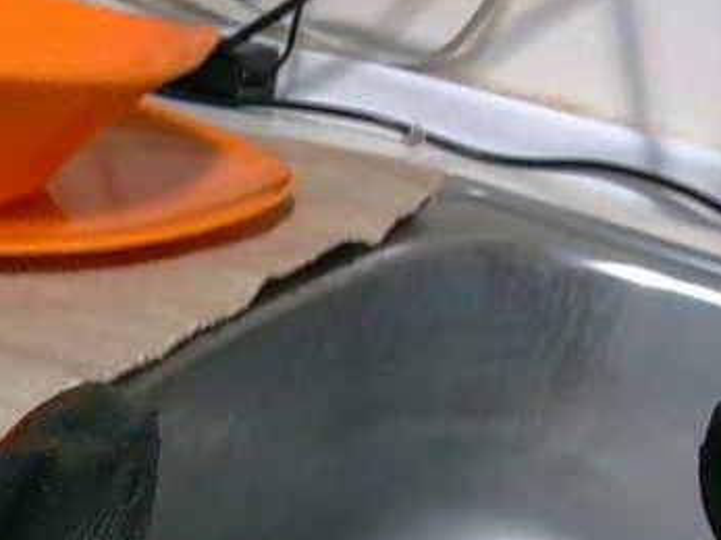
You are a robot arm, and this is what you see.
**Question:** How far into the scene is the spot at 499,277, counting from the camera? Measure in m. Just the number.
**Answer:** 0.360

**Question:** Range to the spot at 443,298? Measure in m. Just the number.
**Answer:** 0.348

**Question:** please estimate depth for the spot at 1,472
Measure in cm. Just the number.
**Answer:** 7.0

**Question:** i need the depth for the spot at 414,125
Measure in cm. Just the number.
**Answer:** 47.8

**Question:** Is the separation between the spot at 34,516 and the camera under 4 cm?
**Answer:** No.

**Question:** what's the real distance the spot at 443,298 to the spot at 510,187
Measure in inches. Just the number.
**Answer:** 4.4

